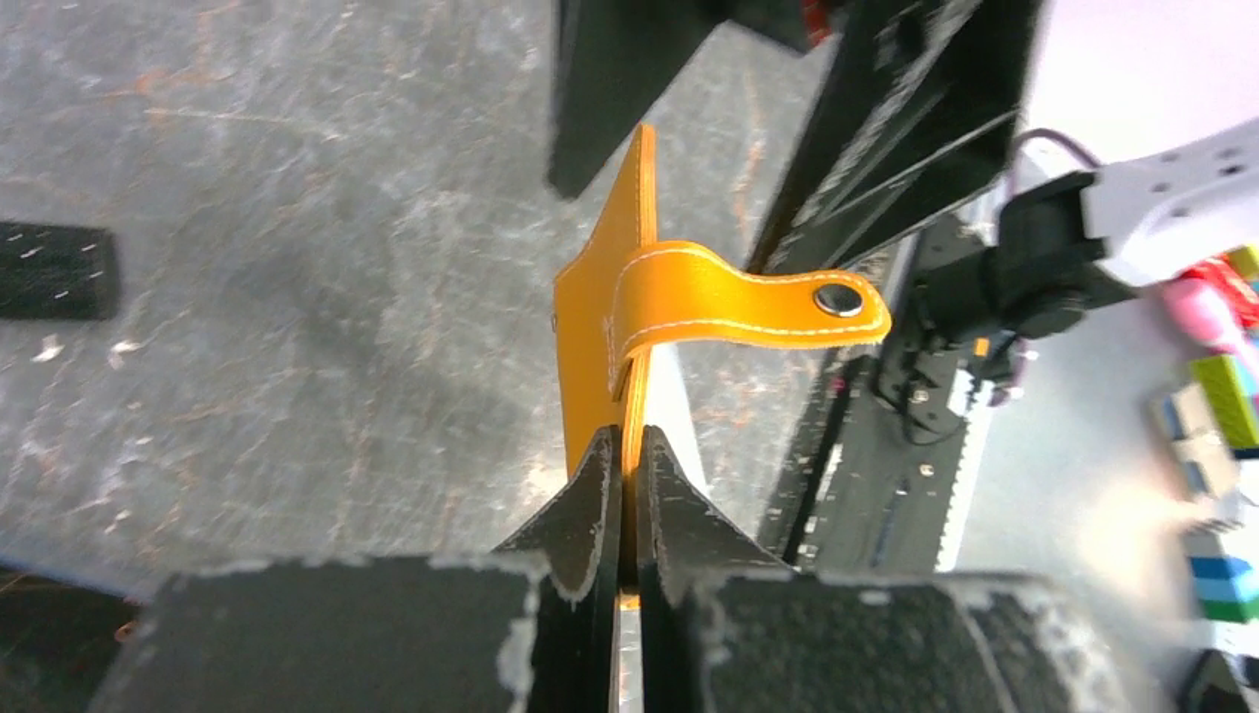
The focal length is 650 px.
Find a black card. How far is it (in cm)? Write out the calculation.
Location: (52, 268)
Edge pixels: (60, 225), (60, 320)
Size in the image = 320 − 225 = 95 px
True size ≈ 3.7 cm
Depth = focal length × true size / size in the image = 650 × 3.7 / 95 = 25.3 cm
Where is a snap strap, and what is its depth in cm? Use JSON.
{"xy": [839, 302], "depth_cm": 12.1}
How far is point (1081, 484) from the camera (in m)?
0.558
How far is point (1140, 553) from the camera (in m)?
0.573
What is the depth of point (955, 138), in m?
0.149
